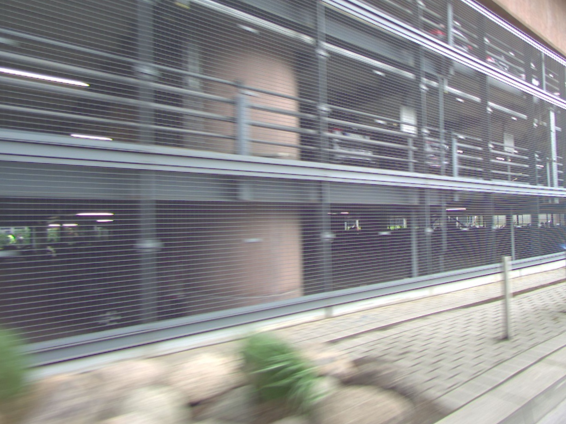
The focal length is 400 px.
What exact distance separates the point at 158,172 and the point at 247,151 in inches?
51.1

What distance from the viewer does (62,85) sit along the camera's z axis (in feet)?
13.7

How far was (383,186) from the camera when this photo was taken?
6746mm

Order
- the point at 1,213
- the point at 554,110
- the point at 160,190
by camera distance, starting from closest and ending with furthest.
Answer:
the point at 1,213
the point at 160,190
the point at 554,110

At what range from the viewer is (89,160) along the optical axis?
405 centimetres

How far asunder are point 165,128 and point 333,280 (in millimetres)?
8100

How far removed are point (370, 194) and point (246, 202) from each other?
7.12 feet

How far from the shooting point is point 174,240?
4513 mm

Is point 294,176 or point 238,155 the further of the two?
point 294,176

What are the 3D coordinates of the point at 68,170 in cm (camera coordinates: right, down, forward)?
(-217, -41, 429)

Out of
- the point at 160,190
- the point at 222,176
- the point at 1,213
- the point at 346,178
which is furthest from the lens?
the point at 346,178

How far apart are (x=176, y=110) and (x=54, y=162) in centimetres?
145

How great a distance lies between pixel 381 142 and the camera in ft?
22.4

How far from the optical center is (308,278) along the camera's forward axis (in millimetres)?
12403

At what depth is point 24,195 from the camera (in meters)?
4.00

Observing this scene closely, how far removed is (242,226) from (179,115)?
2042 mm

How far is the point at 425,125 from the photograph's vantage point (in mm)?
7691

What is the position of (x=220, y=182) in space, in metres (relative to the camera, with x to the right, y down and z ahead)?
(-0.79, -0.37, 5.28)

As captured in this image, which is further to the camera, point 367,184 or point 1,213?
point 367,184

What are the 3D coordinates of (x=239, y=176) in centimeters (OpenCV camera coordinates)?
(-54, -44, 519)

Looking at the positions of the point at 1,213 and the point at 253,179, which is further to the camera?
the point at 253,179

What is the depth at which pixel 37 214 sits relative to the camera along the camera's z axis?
382 cm

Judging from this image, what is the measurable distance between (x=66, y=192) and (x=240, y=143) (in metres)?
2.64
